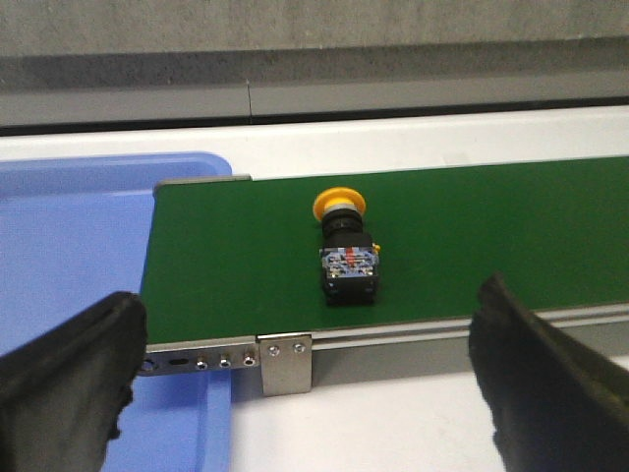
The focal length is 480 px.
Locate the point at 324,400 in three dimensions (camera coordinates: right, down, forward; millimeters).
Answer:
(7, 133, 345)

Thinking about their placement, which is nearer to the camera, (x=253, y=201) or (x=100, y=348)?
(x=100, y=348)

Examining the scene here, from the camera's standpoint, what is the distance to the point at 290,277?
33.3cm

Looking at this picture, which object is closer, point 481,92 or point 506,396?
point 506,396

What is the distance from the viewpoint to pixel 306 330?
30.3 centimetres

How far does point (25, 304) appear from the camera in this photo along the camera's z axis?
0.39 metres

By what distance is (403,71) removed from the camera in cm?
55.1

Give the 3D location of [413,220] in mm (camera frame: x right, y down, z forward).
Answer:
(76, 5, 374)

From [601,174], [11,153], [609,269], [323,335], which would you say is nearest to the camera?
[323,335]

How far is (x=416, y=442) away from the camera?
326mm

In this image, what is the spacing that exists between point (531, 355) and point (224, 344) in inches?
9.27

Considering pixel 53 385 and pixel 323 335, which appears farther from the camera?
pixel 323 335

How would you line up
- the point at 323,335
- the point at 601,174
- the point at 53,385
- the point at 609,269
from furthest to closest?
the point at 601,174
the point at 609,269
the point at 323,335
the point at 53,385

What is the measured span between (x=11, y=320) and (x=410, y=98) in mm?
462

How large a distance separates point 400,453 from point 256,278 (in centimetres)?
15.0

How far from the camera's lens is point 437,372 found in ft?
1.19

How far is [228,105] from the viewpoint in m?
0.57

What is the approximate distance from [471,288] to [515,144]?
29.3 cm

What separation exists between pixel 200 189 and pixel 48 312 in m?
0.15

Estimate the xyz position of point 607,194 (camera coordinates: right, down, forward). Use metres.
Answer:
(0.237, -0.016, 0.394)

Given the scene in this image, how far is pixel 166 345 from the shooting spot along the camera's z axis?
29.3 centimetres

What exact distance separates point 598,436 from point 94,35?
0.58m

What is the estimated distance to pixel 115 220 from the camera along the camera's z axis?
46.1cm
